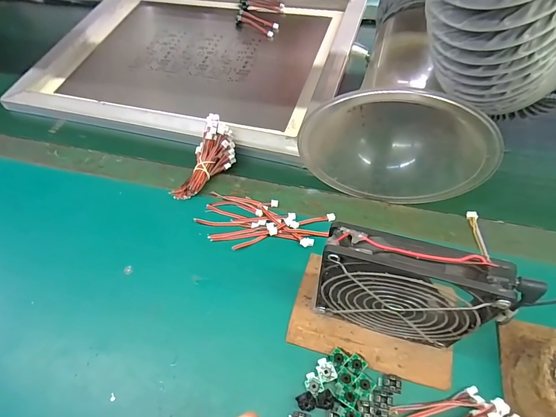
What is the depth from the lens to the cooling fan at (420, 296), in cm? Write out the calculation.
Opposite edges: (323, 251), (538, 300)
Actual size across the view ~ 17.4 cm
Apparent size = sqrt((538 - 323)**2 + (300 - 251)**2) = 221 px
Focal length ~ 340 px
Distance = focal length * actual size / apparent size = 340 * 17.4 / 221 = 26.8 cm
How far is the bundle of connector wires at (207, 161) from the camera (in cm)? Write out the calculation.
Opposite edges: (218, 115), (178, 199)
Actual size across the view ~ 11.9 cm
Apparent size = sqrt((218 - 178)**2 + (199 - 115)**2) = 93 px
Distance = focal length * actual size / apparent size = 340 * 11.9 / 93 = 43.5 cm
